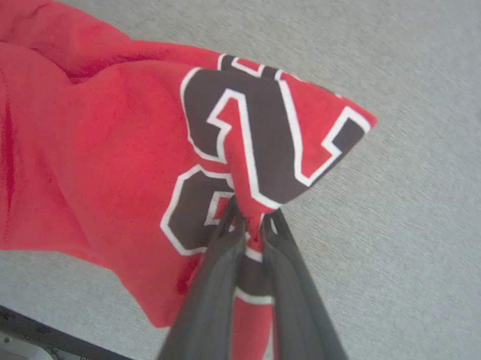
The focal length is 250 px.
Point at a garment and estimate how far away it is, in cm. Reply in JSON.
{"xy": [122, 148], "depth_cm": 12.2}
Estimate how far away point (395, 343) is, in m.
0.22
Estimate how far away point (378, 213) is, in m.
0.20
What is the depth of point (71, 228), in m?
0.15
